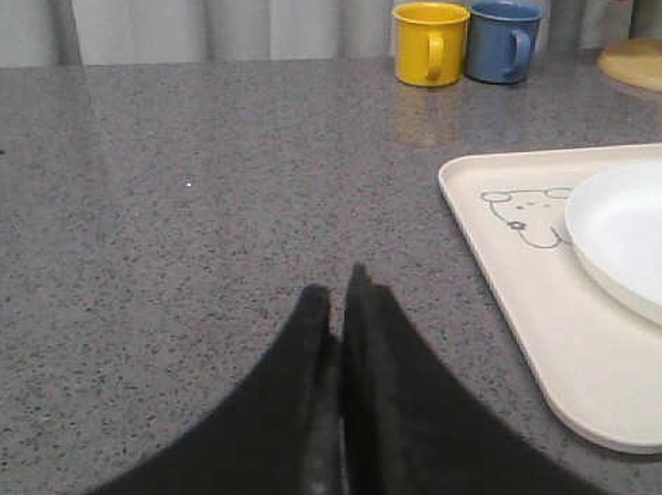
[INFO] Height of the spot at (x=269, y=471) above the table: 7.5 inches.
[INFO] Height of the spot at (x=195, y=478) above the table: 7.6 inches.
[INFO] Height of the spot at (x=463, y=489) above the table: 7.5 inches.
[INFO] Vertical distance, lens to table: 9.7 inches.
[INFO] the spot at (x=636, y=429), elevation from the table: 0.0 inches.
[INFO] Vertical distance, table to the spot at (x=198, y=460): 7.5 inches.
